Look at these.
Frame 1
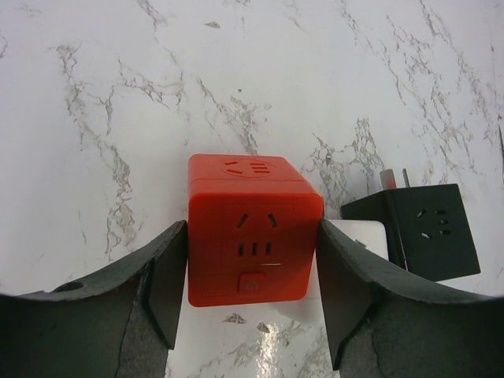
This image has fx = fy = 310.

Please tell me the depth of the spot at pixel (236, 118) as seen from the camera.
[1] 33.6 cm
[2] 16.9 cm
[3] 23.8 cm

[3] 23.8 cm

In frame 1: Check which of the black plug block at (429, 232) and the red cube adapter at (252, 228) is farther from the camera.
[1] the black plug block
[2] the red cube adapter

[1] the black plug block

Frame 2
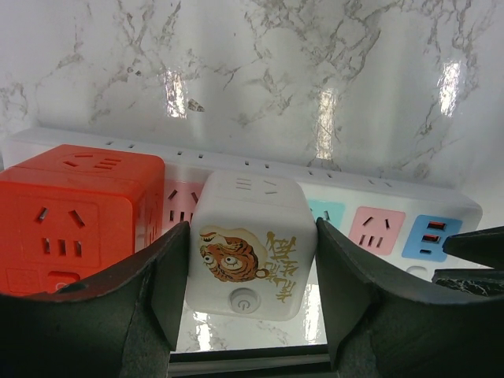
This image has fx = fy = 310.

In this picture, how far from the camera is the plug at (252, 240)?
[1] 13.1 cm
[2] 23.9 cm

[1] 13.1 cm

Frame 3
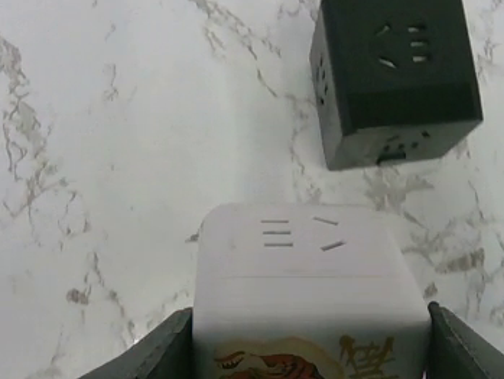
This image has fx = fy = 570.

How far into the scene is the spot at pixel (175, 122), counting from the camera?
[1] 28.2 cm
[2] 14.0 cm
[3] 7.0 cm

[1] 28.2 cm

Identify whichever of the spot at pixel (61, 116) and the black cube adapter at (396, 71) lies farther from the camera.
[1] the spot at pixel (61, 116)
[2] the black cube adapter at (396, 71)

[1] the spot at pixel (61, 116)

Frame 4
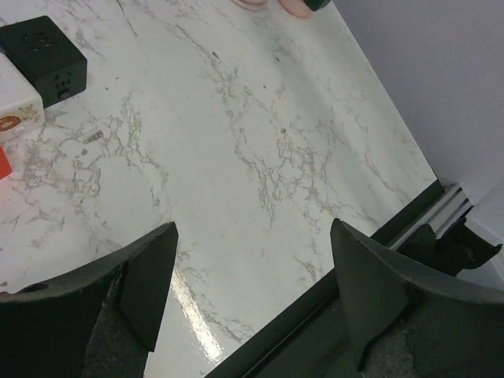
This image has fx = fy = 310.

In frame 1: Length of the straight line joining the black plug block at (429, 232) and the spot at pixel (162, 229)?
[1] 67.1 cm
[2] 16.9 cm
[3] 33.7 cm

[2] 16.9 cm

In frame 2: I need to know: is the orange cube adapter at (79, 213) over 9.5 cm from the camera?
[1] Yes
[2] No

[1] Yes

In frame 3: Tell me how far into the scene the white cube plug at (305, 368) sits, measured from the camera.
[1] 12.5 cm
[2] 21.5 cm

[1] 12.5 cm

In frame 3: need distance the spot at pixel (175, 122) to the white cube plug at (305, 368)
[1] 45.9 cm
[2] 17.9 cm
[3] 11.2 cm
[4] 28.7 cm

[2] 17.9 cm

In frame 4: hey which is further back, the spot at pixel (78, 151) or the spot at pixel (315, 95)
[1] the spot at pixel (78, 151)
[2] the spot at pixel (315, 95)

[2] the spot at pixel (315, 95)

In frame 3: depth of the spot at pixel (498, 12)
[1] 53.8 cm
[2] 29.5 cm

[2] 29.5 cm

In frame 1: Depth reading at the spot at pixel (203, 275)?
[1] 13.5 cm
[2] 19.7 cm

[1] 13.5 cm

